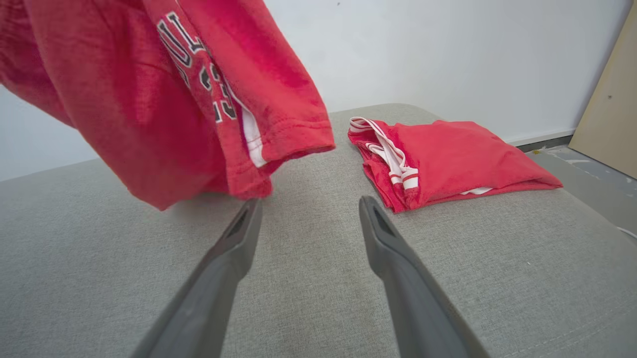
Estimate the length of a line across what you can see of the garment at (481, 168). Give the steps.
Real size ≈ 20.4 cm
Opposite edges: (363, 164), (547, 171)
Size in the image = √((547 − 363)² + (171 − 164)²) = 184 px
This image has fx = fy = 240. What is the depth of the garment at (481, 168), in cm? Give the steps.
Depth = focal length × real size ÷ size in the image = 240 × 20.4 ÷ 184 = 26.6 cm
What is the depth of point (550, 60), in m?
0.684
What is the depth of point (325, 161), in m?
0.327
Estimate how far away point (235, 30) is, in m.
0.138
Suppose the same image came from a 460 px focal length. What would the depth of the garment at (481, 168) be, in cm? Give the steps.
Depth = focal length × real size ÷ size in the image = 460 × 20.4 ÷ 184 = 51.0 cm
